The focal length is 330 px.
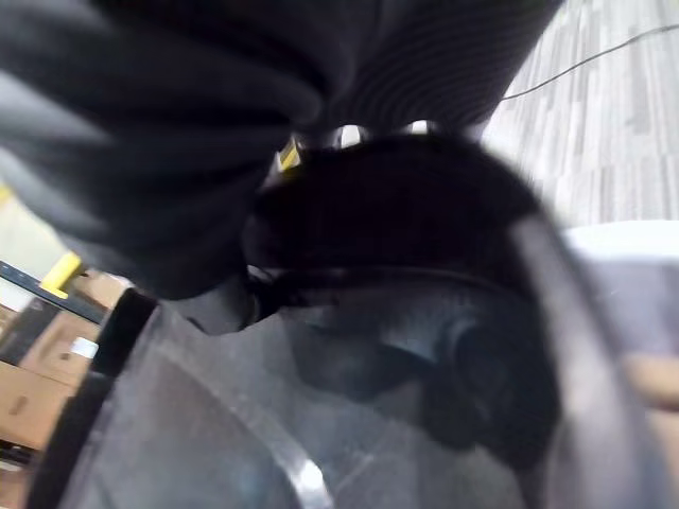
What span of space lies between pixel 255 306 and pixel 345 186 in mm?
54

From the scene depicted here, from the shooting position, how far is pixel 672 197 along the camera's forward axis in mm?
611

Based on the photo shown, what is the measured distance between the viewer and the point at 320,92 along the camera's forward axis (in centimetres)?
6.0

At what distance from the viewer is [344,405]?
0.399 feet

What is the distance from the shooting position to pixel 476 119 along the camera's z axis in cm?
9.2

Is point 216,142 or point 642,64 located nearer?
point 216,142

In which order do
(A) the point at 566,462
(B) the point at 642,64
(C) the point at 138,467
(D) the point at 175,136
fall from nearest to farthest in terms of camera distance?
1. (D) the point at 175,136
2. (A) the point at 566,462
3. (C) the point at 138,467
4. (B) the point at 642,64

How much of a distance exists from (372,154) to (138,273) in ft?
0.263

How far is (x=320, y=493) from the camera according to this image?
0.110 m

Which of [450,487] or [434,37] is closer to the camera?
[434,37]

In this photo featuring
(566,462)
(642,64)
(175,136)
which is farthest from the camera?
(642,64)

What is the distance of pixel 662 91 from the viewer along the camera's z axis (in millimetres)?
737

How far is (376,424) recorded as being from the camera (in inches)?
4.45

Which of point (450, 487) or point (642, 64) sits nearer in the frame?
point (450, 487)

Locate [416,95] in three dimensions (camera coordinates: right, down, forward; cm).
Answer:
(2.2, -4.1, 7.8)

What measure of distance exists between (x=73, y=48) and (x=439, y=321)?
11.3cm

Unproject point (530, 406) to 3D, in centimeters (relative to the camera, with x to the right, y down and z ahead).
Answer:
(5.7, 3.7, 9.2)

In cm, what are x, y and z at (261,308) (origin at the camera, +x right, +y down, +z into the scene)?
(-2.3, 1.4, 12.7)

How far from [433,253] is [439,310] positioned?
0.069ft

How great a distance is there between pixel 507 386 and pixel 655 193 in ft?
2.674

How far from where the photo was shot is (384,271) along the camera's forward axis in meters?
0.131

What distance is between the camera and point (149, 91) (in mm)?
46

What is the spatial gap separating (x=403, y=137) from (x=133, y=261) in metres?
0.085
